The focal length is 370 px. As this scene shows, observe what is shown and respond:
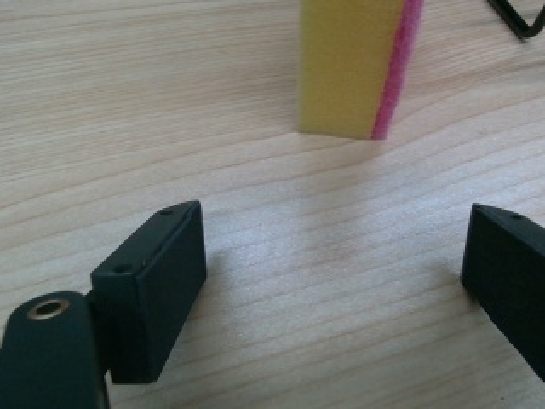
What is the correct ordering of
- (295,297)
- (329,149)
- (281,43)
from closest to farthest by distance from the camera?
(295,297) < (329,149) < (281,43)

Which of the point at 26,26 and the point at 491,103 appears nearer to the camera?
the point at 491,103

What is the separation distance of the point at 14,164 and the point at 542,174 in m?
0.177

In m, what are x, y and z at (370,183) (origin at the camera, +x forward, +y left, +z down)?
(0.118, -0.032, -0.007)

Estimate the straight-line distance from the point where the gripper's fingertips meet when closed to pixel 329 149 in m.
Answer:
0.030

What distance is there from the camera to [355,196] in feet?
0.382

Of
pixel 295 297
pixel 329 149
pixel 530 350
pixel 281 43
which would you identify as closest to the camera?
pixel 530 350

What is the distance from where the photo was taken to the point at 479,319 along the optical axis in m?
0.096

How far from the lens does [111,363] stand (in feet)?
0.221

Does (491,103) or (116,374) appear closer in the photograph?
(116,374)

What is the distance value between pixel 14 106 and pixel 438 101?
0.517 feet

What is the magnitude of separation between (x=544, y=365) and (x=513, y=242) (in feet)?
0.076

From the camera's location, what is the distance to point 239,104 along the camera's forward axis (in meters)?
0.138

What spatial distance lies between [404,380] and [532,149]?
90 mm

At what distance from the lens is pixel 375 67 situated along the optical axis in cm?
10.0

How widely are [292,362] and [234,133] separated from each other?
7.7cm

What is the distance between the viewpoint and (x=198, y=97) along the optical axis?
140mm

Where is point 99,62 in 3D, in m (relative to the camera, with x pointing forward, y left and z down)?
(0.153, 0.069, -0.057)

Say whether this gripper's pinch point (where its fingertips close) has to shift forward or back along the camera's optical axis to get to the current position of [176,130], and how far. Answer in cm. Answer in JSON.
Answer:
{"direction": "forward", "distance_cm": 2.1}

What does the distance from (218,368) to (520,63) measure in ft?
0.514

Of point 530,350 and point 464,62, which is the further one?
point 464,62

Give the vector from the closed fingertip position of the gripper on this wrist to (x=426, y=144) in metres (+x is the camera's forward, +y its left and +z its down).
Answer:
(0.012, -0.036, -0.029)

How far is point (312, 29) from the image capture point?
0.095 m

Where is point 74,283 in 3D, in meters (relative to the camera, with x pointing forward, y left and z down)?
(0.109, 0.056, 0.022)

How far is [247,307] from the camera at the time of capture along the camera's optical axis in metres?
0.102

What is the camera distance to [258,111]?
0.136 m

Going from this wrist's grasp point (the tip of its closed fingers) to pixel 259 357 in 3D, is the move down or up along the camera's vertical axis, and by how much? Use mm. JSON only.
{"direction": "down", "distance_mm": 32}
